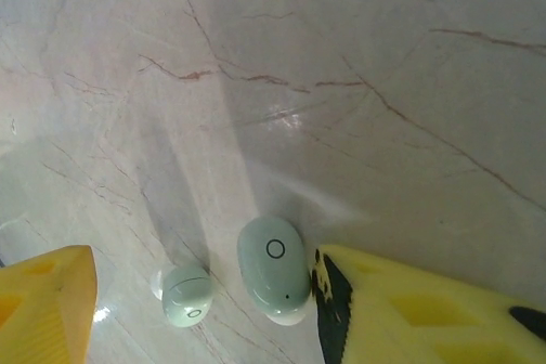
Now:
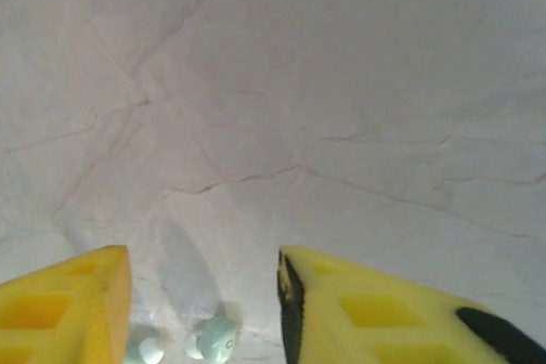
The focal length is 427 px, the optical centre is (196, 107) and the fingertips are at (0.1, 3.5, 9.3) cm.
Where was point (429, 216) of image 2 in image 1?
out of view
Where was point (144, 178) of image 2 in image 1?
[117, 33]
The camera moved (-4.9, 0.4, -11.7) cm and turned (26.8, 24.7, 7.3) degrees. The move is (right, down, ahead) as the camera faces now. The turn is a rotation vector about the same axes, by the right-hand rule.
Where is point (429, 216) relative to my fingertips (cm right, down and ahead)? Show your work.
Same point in image 1: out of view, so can't triangulate
Depth by eye ≈ 17.6 cm
Right of the camera = (x - centre x) × depth / focal length = (429 - 196) × 17.6 / 427 = 9.6 cm
Down from the camera = (y - centre y) × depth / focal length = (216 - 107) × 17.6 / 427 = 4.5 cm
From the fingertips = (right, down, depth) - fingertips = (9.6, 4.5, 17.6) - (0.1, 3.5, 9.3) = (9.5, 1.0, 8.3) cm
Between the fingers? no
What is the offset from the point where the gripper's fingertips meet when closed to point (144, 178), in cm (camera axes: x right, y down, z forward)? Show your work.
Same point in image 1: (117, 33)
Lens distortion: small
With the camera's turn undone = (117, 33) rotated by (-26.8, -24.7, -7.3) degrees = (-114, 275)
Shift in x = -114 - 144 = -258 px
Pixels from centre = -114 - 196 = -310 px
Depth = (focal length × move right - pixels from centre × move ahead) / shift = (427 × (-4.9) - (-310) × (-11.7)) / (-258) = (-2092.3 - 3627) / (-258) = -5719.3 / (-258) = 22.2 cm
Right of the camera = (x - centre x) × depth / focal length = (144 - 196) × 22.2 / 427 = -2.7 cm
Down from the camera = (y - centre y) × depth / focal length = (178 - 107) × 22.2 / 427 = 3.7 cm
From the fingertips = (right, down, depth) - fingertips = (-2.7, 3.7, 22.2) - (0.1, 3.5, 9.3) = (-2.8, 0.2, 12.9) cm
Between the fingers? no
